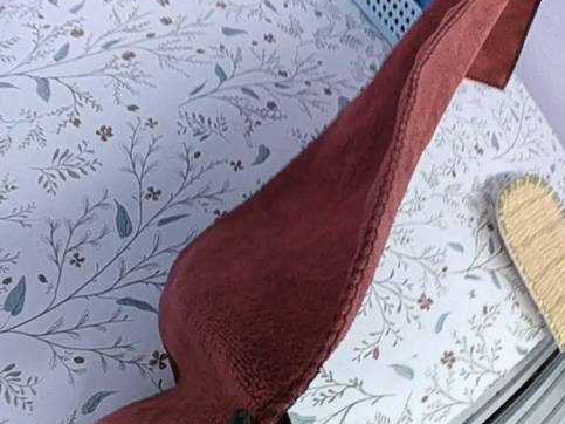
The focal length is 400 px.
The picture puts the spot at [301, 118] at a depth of 417 mm.
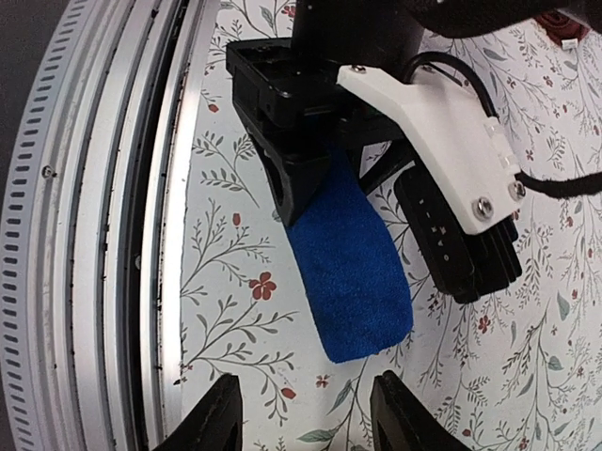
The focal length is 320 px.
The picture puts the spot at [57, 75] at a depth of 210 mm.
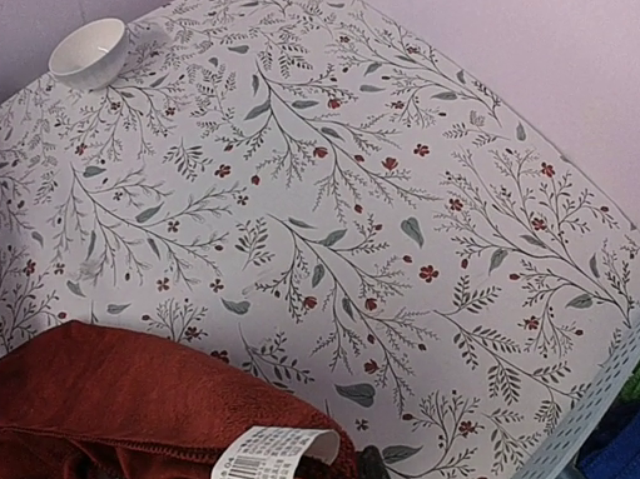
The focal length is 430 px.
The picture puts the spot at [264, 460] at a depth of 74 mm.
